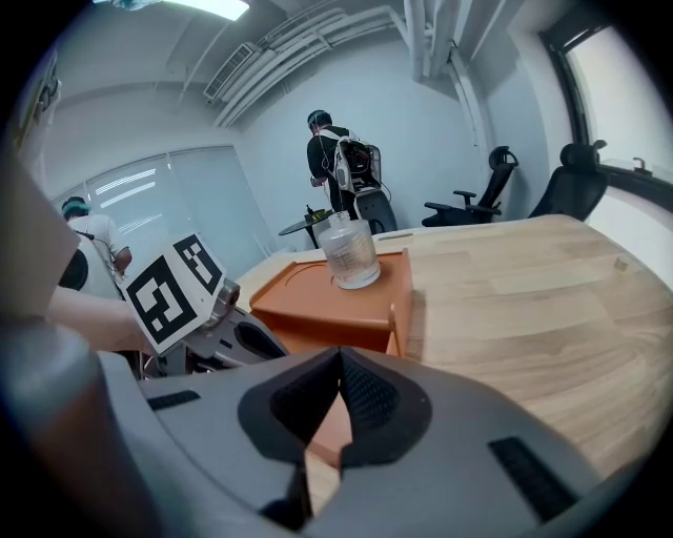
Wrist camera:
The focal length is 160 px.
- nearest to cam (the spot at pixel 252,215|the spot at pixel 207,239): the spot at pixel 207,239
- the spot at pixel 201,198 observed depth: 5 ft
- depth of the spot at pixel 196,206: 5 ft
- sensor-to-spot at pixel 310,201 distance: 7 ft
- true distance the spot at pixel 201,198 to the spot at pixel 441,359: 9 ft
